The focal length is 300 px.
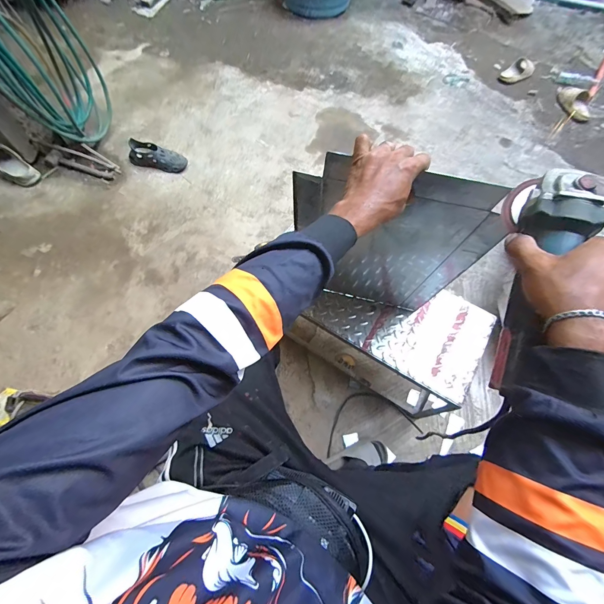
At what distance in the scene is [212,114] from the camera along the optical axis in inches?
69.59

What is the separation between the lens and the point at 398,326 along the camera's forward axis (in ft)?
2.812

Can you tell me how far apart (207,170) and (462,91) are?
1.639 meters

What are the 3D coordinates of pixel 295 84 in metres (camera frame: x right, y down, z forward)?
(-0.044, -1.340, 1.874)

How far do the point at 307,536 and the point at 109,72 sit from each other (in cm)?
251.3

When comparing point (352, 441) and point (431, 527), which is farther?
point (352, 441)

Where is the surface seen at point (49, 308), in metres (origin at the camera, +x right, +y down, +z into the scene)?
(-0.940, 0.025, 1.119)

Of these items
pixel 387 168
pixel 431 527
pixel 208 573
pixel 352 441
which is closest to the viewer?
pixel 208 573

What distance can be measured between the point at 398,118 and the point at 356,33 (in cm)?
92.7

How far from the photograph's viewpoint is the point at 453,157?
1609mm

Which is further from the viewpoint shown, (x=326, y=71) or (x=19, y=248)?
(x=326, y=71)

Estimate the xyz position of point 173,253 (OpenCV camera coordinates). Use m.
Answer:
(-0.540, -0.202, 1.267)

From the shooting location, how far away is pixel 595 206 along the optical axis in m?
0.301

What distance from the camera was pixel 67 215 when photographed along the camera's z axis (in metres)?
1.292

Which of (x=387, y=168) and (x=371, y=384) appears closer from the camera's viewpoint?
(x=387, y=168)

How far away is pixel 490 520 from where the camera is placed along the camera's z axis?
259mm

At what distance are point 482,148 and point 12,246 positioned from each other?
7.459 ft

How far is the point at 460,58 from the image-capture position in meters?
2.057

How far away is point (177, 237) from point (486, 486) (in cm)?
133.7

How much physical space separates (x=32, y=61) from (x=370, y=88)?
5.689 feet

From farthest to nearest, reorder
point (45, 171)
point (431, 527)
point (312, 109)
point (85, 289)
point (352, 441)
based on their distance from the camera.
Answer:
point (312, 109) → point (45, 171) → point (85, 289) → point (352, 441) → point (431, 527)

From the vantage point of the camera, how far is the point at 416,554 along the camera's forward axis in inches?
17.10

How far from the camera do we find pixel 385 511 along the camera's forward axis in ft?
1.593
